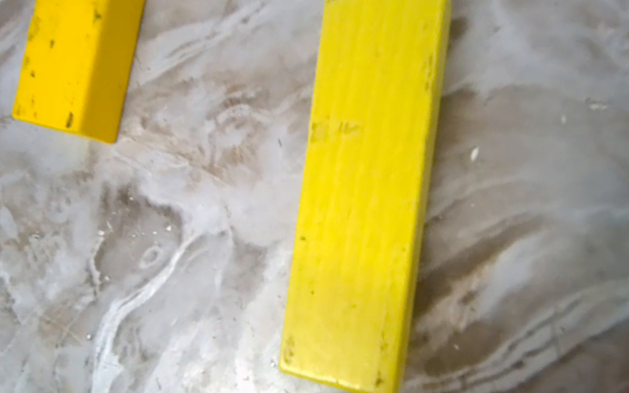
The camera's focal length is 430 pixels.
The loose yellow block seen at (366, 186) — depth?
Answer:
~97 mm
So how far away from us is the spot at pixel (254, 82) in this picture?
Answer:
~130 mm
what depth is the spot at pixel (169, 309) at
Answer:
~129 mm
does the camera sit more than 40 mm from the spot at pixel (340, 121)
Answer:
yep
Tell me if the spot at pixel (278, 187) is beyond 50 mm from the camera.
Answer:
yep
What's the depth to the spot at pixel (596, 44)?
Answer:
~98 mm
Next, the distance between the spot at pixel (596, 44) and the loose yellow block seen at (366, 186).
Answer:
~60 mm
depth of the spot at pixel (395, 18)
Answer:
~101 mm
